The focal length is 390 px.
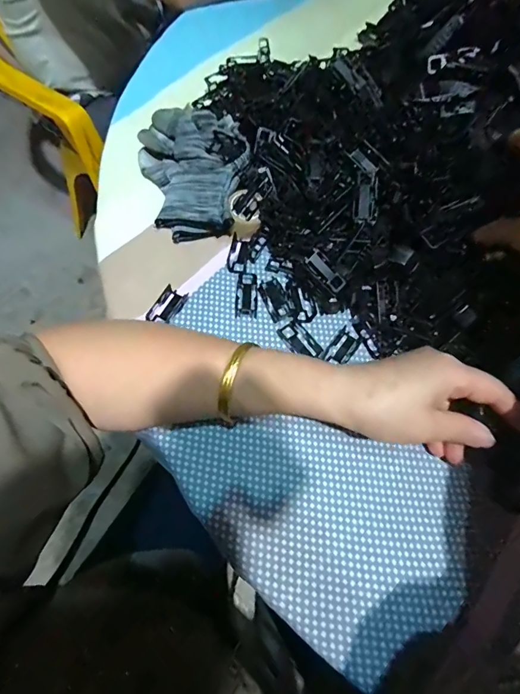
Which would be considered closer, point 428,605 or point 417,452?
point 428,605

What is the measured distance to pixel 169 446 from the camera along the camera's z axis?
0.951 feet

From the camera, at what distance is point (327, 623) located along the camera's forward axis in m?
0.25

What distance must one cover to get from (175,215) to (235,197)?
0.192ft

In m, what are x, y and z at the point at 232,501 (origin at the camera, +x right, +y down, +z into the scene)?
(-0.020, 0.110, 0.274)

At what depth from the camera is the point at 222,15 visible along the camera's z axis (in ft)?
1.75

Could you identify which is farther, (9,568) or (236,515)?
(236,515)

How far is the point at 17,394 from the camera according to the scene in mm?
226

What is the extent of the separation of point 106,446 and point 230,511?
889mm

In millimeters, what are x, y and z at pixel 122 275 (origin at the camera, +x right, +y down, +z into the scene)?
(-128, -66, 359)

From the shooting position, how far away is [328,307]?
1.094 ft

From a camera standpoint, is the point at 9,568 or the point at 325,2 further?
the point at 325,2

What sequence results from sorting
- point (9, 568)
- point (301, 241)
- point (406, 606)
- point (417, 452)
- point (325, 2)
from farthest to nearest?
point (325, 2) → point (301, 241) → point (417, 452) → point (406, 606) → point (9, 568)

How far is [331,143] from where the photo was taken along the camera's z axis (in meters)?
0.34

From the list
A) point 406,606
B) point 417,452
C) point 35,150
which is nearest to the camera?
point 406,606

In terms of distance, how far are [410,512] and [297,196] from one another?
0.27 m

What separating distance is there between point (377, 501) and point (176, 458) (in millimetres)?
149

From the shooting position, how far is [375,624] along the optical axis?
9.68 inches

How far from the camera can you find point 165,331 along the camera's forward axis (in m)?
0.27

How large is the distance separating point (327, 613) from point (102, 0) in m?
0.99

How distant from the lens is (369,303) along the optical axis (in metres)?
0.33

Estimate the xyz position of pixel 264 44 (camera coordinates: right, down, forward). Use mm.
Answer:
(5, -372, 475)

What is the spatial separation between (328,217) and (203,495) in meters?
0.25
